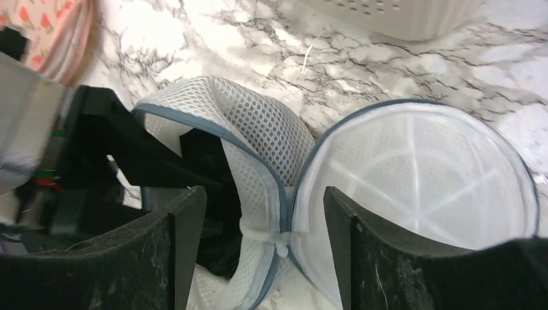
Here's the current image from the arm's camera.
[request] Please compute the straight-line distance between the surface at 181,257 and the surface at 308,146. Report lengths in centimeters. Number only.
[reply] 13.5
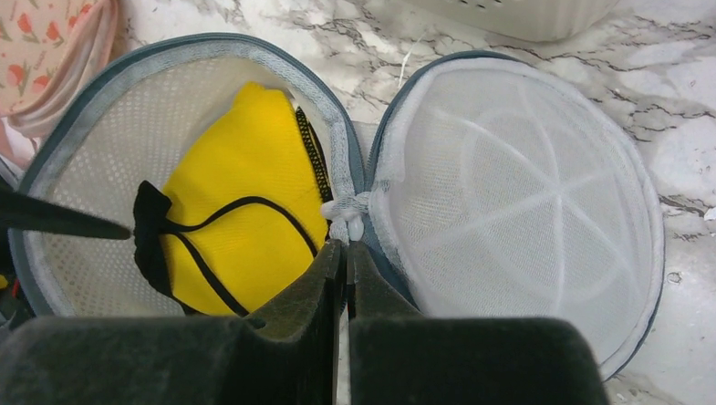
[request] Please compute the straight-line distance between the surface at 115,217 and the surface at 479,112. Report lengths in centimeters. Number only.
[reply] 18.9
